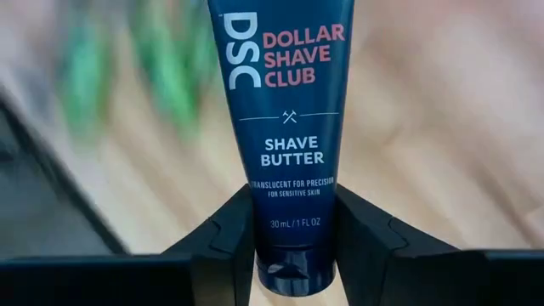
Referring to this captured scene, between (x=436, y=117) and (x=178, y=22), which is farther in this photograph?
(x=178, y=22)

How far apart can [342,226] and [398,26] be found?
0.632 feet

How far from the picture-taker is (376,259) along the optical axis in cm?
6.5

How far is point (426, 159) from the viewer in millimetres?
222

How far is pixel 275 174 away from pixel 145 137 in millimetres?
235

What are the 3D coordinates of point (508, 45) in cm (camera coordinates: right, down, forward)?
(17.3, -7.8, 19.9)

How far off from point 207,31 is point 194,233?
0.731ft

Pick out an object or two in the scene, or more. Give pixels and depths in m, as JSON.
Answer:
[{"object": "dark blue shave butter tube", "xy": [285, 127], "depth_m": 0.075}]

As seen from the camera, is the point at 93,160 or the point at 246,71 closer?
the point at 246,71

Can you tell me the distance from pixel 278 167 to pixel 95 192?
29.6 cm

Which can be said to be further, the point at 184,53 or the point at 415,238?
the point at 184,53

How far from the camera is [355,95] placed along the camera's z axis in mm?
227

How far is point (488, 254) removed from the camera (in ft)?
0.118

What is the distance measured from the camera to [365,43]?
220 mm

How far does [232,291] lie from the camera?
0.059 metres

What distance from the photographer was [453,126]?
0.214 meters

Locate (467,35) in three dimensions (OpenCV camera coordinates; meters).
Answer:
(0.147, -0.088, 0.203)

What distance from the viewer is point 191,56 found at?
0.830ft
